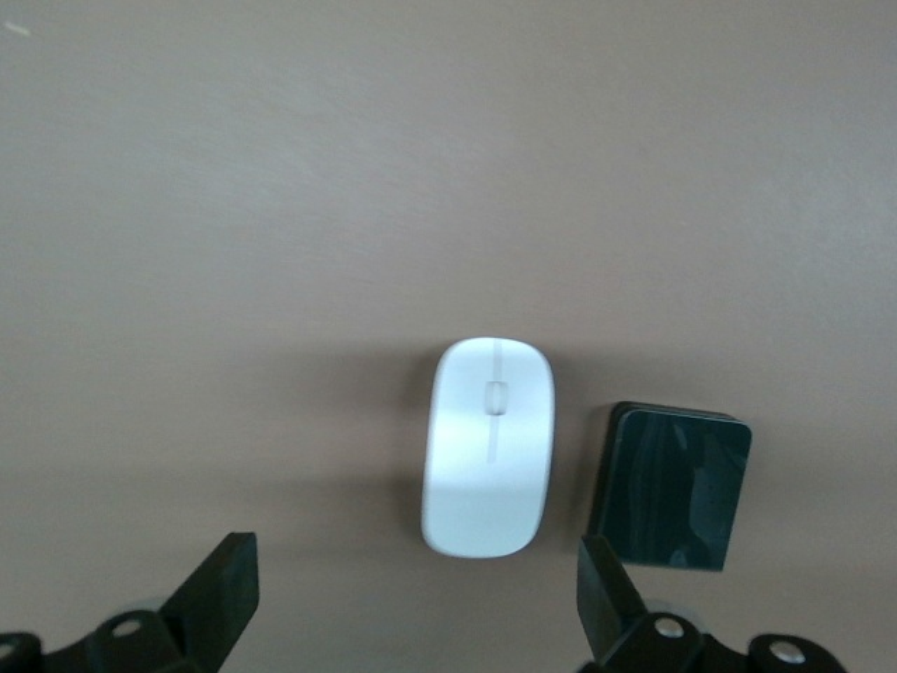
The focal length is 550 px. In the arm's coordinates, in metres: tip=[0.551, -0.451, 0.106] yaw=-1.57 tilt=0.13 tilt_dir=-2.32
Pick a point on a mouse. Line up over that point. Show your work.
Mouse: at (491, 435)
Going straight down, the gripper lands at: (411, 427)
Gap right in the picture ≈ 0.038 m
Gap up in the picture ≈ 0.000 m
Picture right, in the arm's axes = (cos(yaw), sin(yaw)) = (cos(-1.57), sin(-1.57)) = (0.001, -1.000)
Picture up, in the arm's axes = (-sin(yaw), cos(yaw)) = (1.000, 0.001)
Move = gap right × picture right + gap up × picture up = 0.038 × (0.001, -1.000) + 0.000 × (1.000, 0.001) = (0.000, -0.038) m
Target = tip + move = (0.551, -0.451) + (0.000, -0.038) = (0.551, -0.489) m
Length of the move = √(0.000² + (-0.038)²) = 0.038 m
Lined up before moving (within 0.02 m)? 0.038 ≥ 0.02, so no
